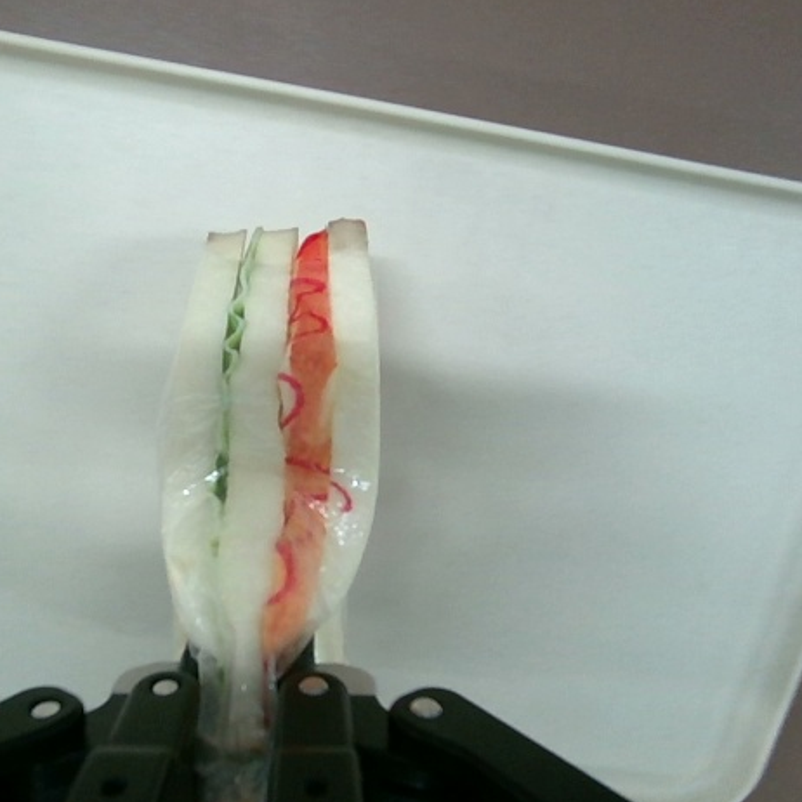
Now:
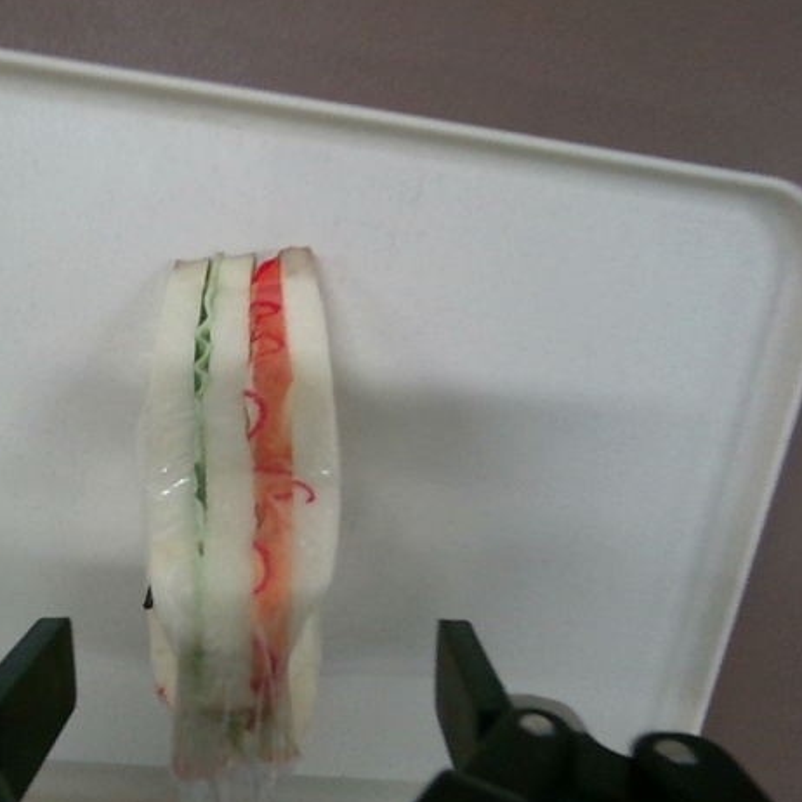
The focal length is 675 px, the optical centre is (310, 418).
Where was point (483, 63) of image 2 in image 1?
[621, 85]
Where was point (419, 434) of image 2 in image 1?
[533, 432]
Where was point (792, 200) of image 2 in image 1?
out of view
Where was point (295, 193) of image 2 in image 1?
[436, 203]
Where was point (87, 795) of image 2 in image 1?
hidden
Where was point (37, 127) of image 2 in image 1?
[203, 135]
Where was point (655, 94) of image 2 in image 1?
[785, 117]
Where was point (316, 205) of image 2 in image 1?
[454, 215]
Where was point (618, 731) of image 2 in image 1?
[699, 720]
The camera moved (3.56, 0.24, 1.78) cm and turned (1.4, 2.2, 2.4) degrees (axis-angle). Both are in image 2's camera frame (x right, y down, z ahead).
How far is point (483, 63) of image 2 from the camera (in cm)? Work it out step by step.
In image 1: (621, 85)
Lens distortion: small
Without the rotation = (621, 85) rotated by (-1.4, -2.2, -2.4) degrees = (573, 99)
Disparity in x = 573 - 483 = 90 px
Pixels from centre = 573 - 310 = 263 px
Depth = (focal length * move right - pixels from centre * move ahead) / disparity = (675 * 3.56 - 263 * 1.78) / 90 = (2403 - 468.14) / 90 = 1934.86 / 90 = 21.5 cm
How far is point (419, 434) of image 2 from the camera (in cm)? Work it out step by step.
In image 1: (533, 432)
Lens distortion: small
Without the rotation = (533, 432) rotated by (-1.4, -2.2, -2.4) degrees = (505, 440)
Disparity in x = 505 - 419 = 86 px
Pixels from centre = 505 - 310 = 195 px
Depth = (focal length * move right - pixels from centre * move ahead) / disparity = (675 * 3.56 - 195 * 1.78) / 86 = (2403 - 347.1) / 86 = 2055.9 / 86 = 23.9 cm
